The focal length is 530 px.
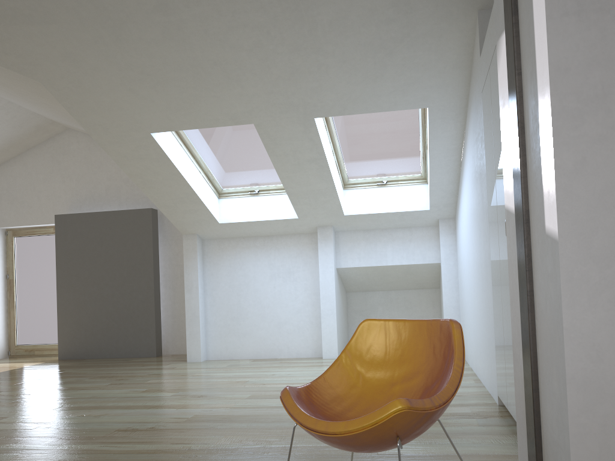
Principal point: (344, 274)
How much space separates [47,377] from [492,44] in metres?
5.95

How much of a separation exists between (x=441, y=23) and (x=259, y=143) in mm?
2635

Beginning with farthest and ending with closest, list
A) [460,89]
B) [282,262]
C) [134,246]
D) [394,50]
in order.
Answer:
[134,246], [282,262], [460,89], [394,50]

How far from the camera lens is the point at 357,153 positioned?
6.12 metres

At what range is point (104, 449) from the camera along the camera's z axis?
3.09 m

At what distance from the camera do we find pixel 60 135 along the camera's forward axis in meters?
8.63

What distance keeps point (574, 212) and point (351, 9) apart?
10.4 feet

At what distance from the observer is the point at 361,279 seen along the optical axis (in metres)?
7.40

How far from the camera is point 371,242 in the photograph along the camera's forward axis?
6994mm

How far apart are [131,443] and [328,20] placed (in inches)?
127

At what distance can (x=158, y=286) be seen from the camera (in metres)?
8.12

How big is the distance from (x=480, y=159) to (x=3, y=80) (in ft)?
15.5

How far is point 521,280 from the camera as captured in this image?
1.73 metres

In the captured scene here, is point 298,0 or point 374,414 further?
point 298,0

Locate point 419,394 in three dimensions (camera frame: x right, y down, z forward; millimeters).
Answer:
(314, 502, 2228)

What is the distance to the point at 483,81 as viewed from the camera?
12.3ft

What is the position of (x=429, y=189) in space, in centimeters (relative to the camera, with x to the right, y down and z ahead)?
(99, -99, 621)

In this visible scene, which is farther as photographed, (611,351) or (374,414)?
(374,414)

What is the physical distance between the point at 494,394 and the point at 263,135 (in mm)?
3208

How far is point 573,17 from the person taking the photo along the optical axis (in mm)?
1326

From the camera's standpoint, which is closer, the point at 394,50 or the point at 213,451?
the point at 213,451

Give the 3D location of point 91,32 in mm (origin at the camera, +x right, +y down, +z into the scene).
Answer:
(-1940, -1862, 4090)

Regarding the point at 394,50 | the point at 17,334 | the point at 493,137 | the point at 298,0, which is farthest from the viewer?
the point at 17,334
